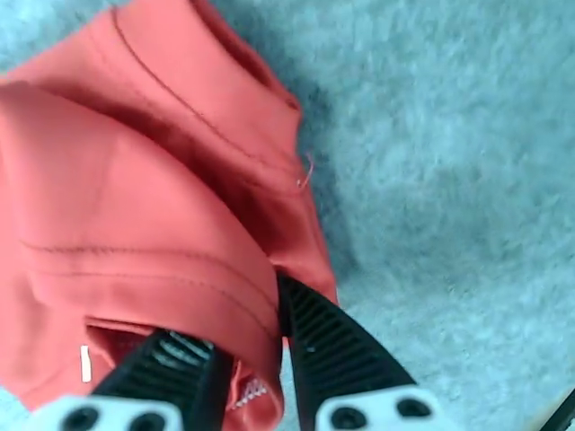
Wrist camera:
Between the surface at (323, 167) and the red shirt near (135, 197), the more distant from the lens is the surface at (323, 167).
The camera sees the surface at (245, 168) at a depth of 12.5 cm.
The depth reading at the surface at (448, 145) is 14.1 cm.
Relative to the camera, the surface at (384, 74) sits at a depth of 12.9 cm.
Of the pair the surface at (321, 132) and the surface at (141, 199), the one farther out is the surface at (321, 132).
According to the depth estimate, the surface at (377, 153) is 14.4 cm from the camera.
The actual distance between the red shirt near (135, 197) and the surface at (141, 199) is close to 0.2 cm.
